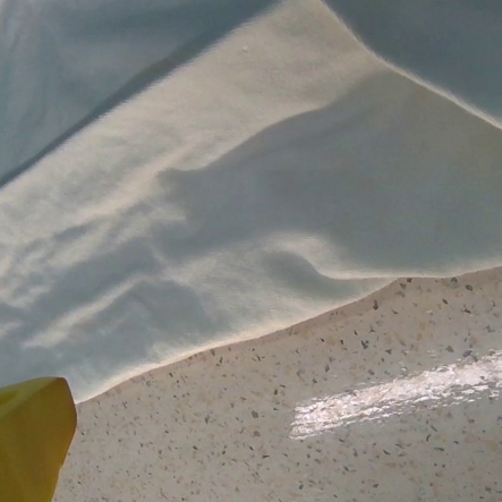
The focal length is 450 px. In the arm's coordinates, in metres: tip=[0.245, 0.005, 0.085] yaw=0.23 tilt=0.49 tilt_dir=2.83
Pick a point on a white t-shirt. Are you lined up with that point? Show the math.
White t-shirt: pixel (205, 185)
Where the gripper would land: (370, 301)
Error right in the image ≈ -0.072 m
Error up in the image ≈ 0.036 m
Image right, in the arm's axes = (cos(yaw), sin(yaw)) = (cos(0.23), sin(0.23)) = (0.974, 0.228)
Image up, in the arm's axes = (-sin(yaw), cos(yaw)) = (-0.228, 0.974)
Move = error right × image right + error up × image up = -0.072 × (0.974, 0.228) + 0.036 × (-0.228, 0.974) = (-0.078, 0.019) m
Goal = tip + move = (0.245, 0.005) + (-0.078, 0.019) = (0.167, 0.024) m
Distance to move = √((-0.078)² + 0.019²) = 0.080 m
Lined up (within 0.02 m)? 0.080 ≥ 0.02, so no
